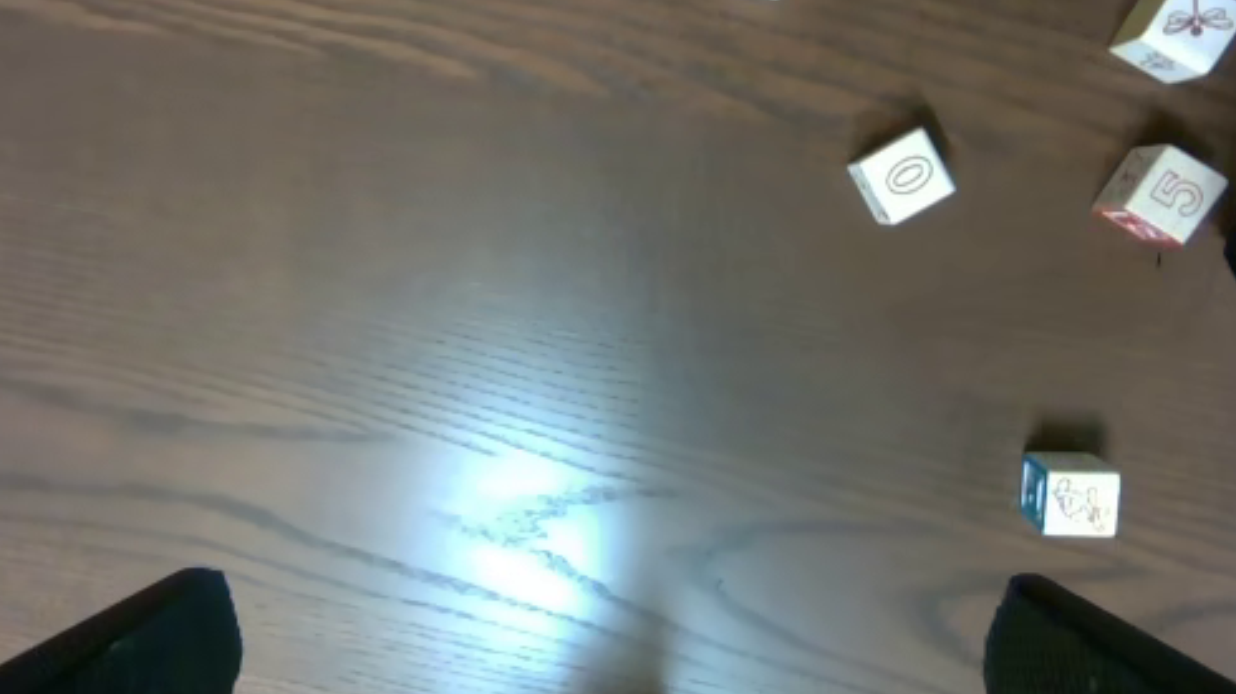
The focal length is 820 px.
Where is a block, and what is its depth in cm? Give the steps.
Position in the image: (1070, 483)
Edges: (1070, 452), (1070, 536)
Apparent size = 536 − 452 = 84 px
Actual size ≈ 3.7 cm
Distance = focal length × actual size / apparent size = 820 × 3.7 / 84 = 36.1 cm
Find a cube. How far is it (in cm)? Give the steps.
Position in the image: (1184, 21)
Edges: (1138, 1), (1219, 55)
Apparent size = √((1219 − 1138)² + (55 − 1)²) = 97 px
Actual size ≈ 3.9 cm
Distance = focal length × actual size / apparent size = 820 × 3.9 / 97 = 33.0 cm
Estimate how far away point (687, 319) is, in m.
0.391
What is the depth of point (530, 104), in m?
0.384
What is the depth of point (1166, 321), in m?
0.369
